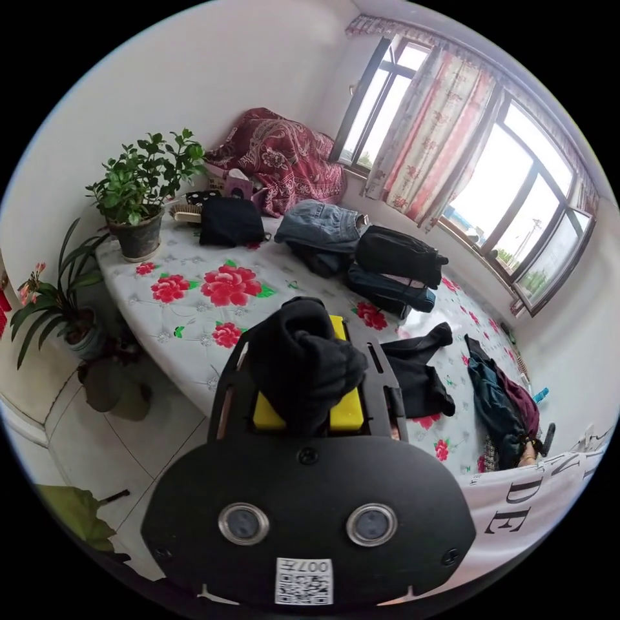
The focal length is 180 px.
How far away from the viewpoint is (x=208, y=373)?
38.3cm

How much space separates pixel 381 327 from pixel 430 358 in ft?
0.850

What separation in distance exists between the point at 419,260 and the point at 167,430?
1595 millimetres

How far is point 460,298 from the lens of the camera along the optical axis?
4.394 feet

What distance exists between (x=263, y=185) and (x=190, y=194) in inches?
18.13

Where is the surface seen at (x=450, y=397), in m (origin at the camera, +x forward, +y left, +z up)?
(0.505, -0.509, -0.297)

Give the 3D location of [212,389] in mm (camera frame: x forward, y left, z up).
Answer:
(366, 228, -171)

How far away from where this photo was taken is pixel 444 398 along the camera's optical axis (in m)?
0.492

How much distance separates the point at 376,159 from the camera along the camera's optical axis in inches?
49.84

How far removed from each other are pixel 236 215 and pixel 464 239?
2.342 meters

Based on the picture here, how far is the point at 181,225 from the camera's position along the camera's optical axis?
2.383ft

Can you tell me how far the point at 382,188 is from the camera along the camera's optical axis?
57.90 inches

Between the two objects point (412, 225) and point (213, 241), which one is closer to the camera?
point (213, 241)

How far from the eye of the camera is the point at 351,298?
767 mm

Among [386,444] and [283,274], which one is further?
[283,274]

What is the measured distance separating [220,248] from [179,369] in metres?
0.544

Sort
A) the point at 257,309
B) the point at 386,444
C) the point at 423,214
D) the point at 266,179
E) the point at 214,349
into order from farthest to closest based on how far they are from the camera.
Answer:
the point at 423,214 → the point at 266,179 → the point at 257,309 → the point at 214,349 → the point at 386,444

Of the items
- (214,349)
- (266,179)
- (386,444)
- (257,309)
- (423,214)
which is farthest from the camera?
(423,214)

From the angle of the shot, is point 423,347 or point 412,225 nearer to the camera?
point 423,347

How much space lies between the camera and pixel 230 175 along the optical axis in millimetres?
834

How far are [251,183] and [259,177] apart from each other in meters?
0.108

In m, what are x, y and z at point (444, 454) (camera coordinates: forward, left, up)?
(0.390, -0.438, -0.455)

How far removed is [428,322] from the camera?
2.796 feet
